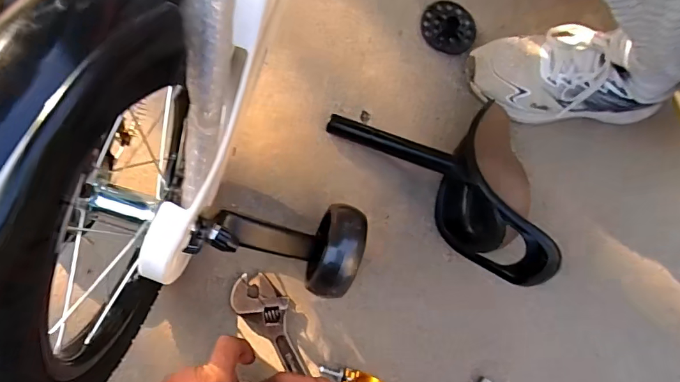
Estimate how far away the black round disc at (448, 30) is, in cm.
57.4
